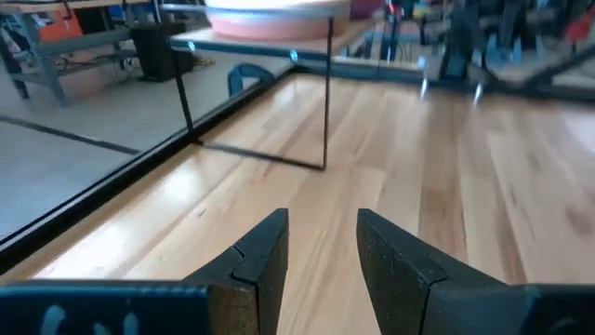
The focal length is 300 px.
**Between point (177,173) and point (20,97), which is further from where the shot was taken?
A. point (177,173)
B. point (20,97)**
B

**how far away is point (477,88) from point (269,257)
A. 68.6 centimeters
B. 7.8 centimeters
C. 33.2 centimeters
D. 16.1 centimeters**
A

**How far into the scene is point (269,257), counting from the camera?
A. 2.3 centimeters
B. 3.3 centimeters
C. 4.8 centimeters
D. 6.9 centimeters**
D

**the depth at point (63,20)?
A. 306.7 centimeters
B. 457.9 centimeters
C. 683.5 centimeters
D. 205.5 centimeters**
A

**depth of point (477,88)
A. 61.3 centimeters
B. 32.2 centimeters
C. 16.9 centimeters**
A

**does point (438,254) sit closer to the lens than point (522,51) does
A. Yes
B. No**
A

